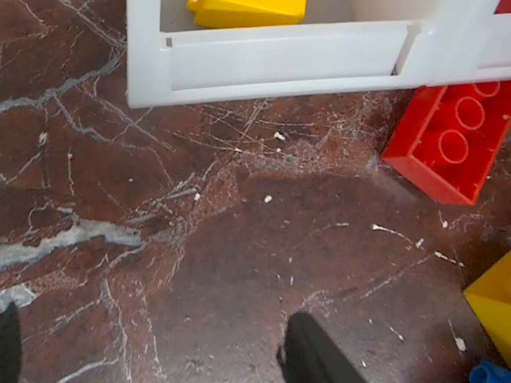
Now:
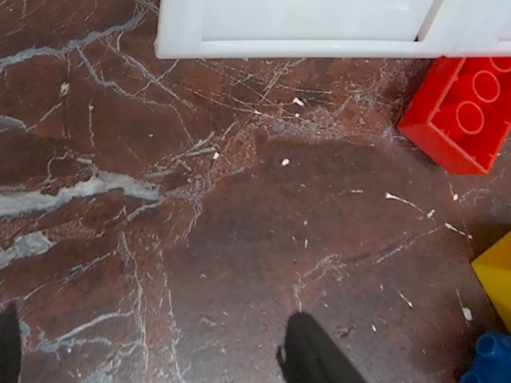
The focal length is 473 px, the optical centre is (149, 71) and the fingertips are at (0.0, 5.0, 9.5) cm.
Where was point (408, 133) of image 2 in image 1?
[392, 163]
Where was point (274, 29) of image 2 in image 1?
[245, 73]
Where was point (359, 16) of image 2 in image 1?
[332, 55]
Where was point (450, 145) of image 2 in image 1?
[434, 176]
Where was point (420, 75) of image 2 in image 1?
[404, 102]
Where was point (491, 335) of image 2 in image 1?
[484, 366]
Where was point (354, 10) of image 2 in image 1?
[325, 50]
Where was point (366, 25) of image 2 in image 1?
[340, 63]
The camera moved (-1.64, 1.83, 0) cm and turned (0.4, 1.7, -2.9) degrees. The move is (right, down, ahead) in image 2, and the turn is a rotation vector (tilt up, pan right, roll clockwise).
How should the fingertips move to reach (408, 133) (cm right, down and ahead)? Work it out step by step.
In image 1: (392, 163)
Lens distortion: small
With the camera's turn undone = (392, 163) rotated by (-0.4, -1.7, 2.9) degrees = (370, 177)
Parallax in y = 177 - 133 = 44 px
Pixels from centre = 177 - 71 = 106 px
Depth = (focal length × move down - pixels from centre × move ahead) / parallax = (473 × 1.83 - 106 × 0) / 44 = (865.59 - 0) / 44 = 865.59 / 44 = 19.7 cm
Right of the camera ≈ 10.8 cm
Down from the camera ≈ 2.4 cm
Offset = (right, down, depth) - fingertips = (10.8, 2.4, 19.7) - (0.0, 5.0, 9.5) = (10.8, -2.6, 10.2) cm
Between the fingers? no
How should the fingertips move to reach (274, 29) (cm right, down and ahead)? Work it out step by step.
In image 1: (245, 73)
Lens distortion: small
With the camera's turn undone = (245, 73) rotated by (-0.4, -1.7, 2.9) degrees = (230, 81)
Parallax in y = 81 - 29 = 52 px
Pixels from centre = 81 - 71 = 10 px
Depth = (focal length × move down - pixels from centre × move ahead) / parallax = (473 × 1.83 - 10 × 0) / 52 = (865.59 - 0) / 52 = 865.59 / 52 = 16.6 cm
Right of the camera = (x - centre x) × depth / focal length = (274 - 149) × 16.6 / 473 = 4.4 cm
Down from the camera = (y - centre y) × depth / focal length = (29 - 71) × 16.6 / 473 = -1.5 cm
Offset = (right, down, depth) - fingertips = (4.4, -1.5, 16.6) - (0.0, 5.0, 9.5) = (4.4, -6.5, 7.1) cm
Between the fingers? no
